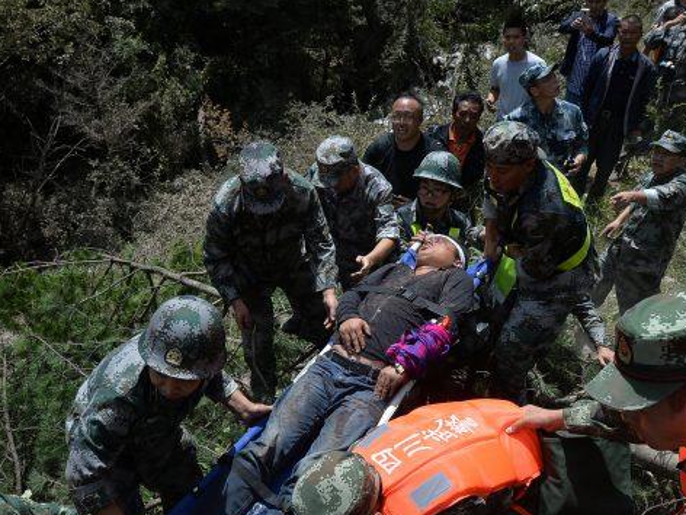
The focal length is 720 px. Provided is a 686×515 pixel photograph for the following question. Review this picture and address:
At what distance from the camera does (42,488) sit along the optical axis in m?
4.38

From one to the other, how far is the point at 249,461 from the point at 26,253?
8837mm

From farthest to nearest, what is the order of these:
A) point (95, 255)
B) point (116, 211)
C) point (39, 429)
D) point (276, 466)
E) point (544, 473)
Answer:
point (116, 211) > point (95, 255) > point (39, 429) > point (276, 466) > point (544, 473)

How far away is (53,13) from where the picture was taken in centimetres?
1112

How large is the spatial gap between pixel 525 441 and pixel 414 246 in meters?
1.88

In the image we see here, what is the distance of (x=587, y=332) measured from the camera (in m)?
4.19

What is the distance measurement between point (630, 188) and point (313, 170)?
164 inches

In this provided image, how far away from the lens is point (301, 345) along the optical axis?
561 cm

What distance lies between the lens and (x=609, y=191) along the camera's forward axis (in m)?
8.04

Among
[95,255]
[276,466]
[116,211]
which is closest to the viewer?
[276,466]

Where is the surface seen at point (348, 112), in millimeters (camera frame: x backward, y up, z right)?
(-13308, 2564, 111)

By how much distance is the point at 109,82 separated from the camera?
37.7ft

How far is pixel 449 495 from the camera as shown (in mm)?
2616

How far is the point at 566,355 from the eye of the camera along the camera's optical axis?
4870 millimetres

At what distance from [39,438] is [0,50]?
7951 mm

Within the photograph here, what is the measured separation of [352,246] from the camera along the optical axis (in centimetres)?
533

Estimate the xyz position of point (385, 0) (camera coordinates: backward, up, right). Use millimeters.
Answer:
(-14176, 4813, 839)

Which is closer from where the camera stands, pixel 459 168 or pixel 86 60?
pixel 459 168

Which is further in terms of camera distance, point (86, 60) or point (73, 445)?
point (86, 60)

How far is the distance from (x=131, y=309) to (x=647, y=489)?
384cm

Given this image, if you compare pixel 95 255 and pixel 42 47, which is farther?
pixel 42 47

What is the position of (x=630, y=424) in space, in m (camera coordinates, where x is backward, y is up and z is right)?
(-2.20, -0.53, 0.91)

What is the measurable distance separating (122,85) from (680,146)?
902cm
